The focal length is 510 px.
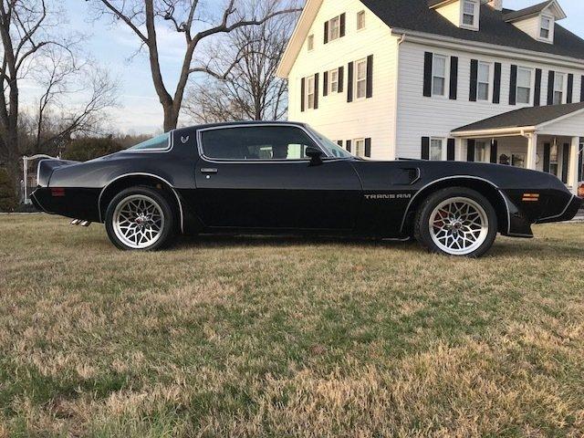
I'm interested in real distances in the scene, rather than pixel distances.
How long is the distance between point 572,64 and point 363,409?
2227 cm

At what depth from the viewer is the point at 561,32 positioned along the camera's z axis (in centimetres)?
2303

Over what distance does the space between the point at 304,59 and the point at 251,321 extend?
21.4 metres

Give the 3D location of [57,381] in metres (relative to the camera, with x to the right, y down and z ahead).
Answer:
(-1.01, 0.71, 2.20)

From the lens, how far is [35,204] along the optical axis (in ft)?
18.3

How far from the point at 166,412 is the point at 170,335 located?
86cm

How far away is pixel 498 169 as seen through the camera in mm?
4898

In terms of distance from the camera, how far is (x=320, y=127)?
21688mm

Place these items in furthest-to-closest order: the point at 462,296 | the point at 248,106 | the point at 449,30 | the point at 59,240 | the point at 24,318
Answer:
the point at 248,106
the point at 449,30
the point at 59,240
the point at 462,296
the point at 24,318

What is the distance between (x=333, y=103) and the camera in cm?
2075

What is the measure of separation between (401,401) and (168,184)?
379cm

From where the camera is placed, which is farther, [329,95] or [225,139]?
[329,95]

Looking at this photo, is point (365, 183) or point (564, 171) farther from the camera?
point (564, 171)

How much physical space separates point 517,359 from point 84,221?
472 centimetres

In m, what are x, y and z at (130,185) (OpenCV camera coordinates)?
(-1.72, -0.35, 5.38)

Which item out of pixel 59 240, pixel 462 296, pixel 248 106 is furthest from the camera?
pixel 248 106

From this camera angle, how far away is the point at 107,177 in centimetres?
530

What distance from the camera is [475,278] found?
158 inches

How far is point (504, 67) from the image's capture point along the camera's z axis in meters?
19.0

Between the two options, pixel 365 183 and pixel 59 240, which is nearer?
pixel 365 183

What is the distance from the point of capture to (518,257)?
16.3ft

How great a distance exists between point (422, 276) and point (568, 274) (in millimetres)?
1257

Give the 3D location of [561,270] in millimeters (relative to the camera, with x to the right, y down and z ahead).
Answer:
(2337, 447, 4395)
